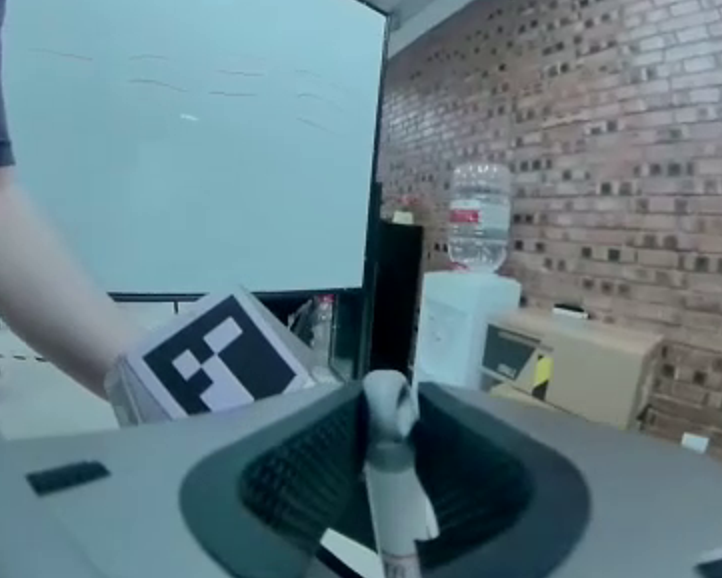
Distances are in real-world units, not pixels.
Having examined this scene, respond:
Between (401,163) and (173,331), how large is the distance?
214.8 cm

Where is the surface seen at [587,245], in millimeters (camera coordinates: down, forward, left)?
(-137, 964, -865)

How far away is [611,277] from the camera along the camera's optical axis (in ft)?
2.933

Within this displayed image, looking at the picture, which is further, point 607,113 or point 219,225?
point 607,113

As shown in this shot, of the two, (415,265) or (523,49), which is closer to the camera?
(523,49)

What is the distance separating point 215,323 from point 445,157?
1.780m

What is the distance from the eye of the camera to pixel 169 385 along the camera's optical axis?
0.111 meters

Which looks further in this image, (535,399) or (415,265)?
(415,265)

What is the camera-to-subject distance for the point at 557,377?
80.1 centimetres

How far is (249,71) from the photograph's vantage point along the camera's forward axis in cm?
58.4

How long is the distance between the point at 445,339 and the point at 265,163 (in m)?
0.915

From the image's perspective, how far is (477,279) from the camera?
3.588 ft

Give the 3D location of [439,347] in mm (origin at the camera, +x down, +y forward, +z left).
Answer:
(242, 1213, -312)

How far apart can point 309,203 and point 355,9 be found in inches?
24.82

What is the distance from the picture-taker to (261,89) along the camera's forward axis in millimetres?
613

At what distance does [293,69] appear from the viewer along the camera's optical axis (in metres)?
0.637

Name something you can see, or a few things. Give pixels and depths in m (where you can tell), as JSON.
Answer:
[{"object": "water bottle", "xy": [477, 217]}, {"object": "thin white stick", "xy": [391, 489]}, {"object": "white screen", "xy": [197, 149], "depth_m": 0.582}]

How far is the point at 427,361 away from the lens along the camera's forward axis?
128.5 centimetres
